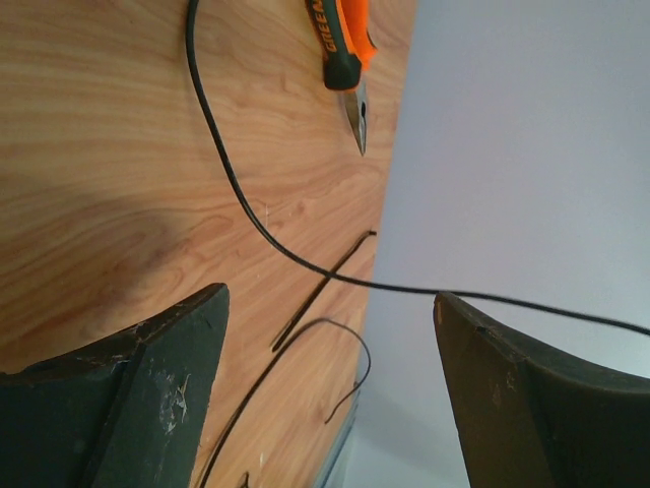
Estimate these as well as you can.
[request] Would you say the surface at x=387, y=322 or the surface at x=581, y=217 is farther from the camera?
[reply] The surface at x=387, y=322.
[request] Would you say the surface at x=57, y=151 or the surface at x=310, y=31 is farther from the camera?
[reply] The surface at x=310, y=31.
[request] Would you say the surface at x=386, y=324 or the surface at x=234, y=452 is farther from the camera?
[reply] The surface at x=386, y=324.
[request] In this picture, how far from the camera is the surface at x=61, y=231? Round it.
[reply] 11 cm.
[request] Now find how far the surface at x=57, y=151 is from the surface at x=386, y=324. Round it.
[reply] 54 cm.
